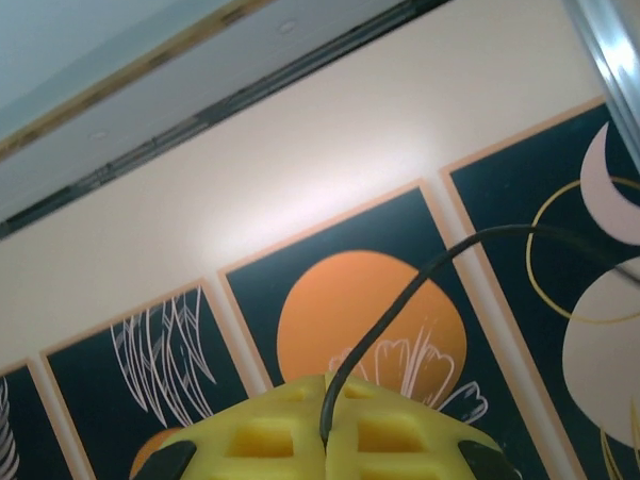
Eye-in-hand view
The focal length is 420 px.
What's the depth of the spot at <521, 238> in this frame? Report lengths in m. 0.550 m
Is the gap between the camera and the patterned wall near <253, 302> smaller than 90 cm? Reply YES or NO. YES
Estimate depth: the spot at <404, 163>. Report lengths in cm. 57.2 cm
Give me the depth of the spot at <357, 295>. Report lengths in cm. 59.1 cm
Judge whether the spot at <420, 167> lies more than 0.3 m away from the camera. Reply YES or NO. YES
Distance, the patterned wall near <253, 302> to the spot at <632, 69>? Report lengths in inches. 22.1 in
